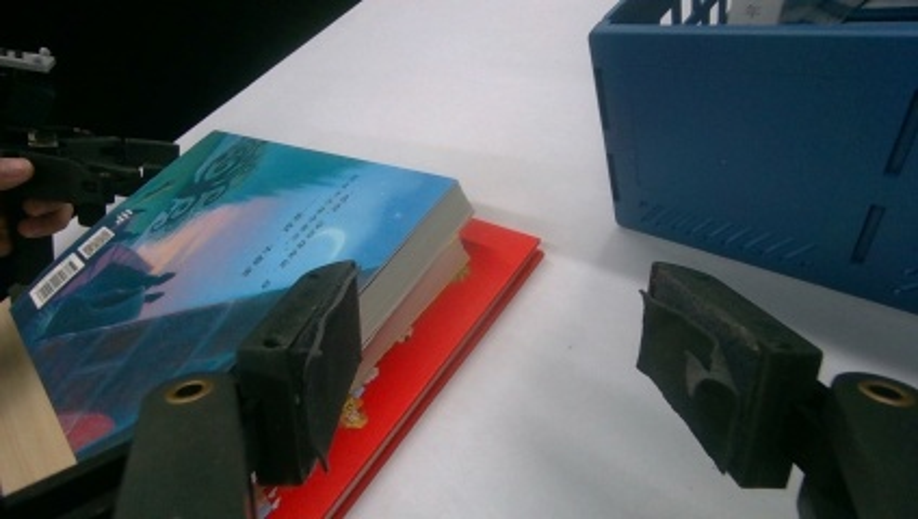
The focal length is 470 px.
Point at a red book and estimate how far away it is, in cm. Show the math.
Pixel: (477, 284)
Opposite edges: (380, 361), (432, 400)
Apparent span = √((432 - 380)² + (400 - 361)²) = 65 px
Actual span ≈ 2.7 cm
Distance = focal length · actual span / apparent span = 470 · 2.7 / 65 = 19.5 cm
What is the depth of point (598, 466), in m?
0.15
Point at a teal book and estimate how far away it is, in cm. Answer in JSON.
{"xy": [247, 241], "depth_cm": 22.4}
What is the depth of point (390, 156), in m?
0.32
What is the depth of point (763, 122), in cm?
13.3
